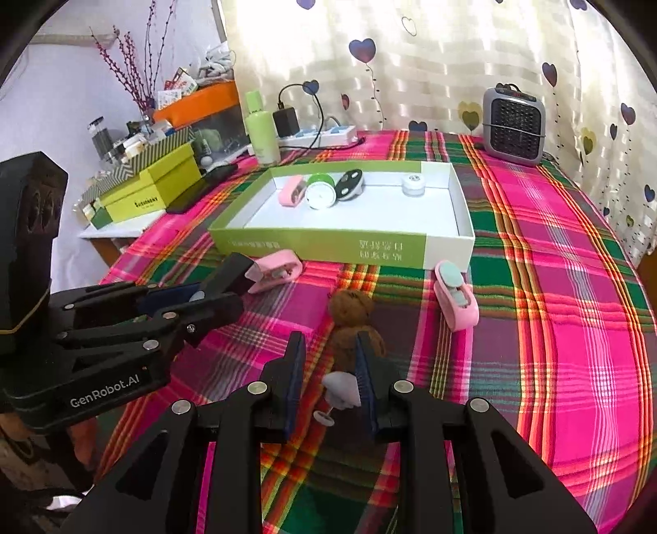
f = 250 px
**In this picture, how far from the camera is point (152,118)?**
571 mm

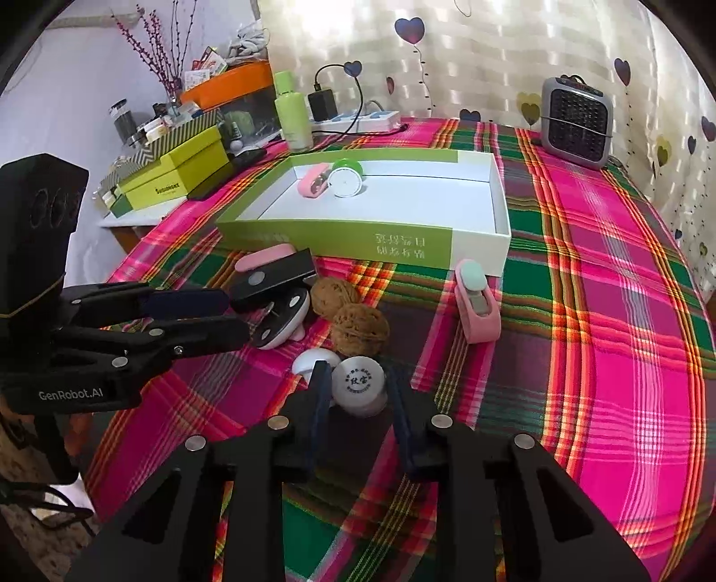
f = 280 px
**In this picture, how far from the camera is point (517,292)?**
158 mm

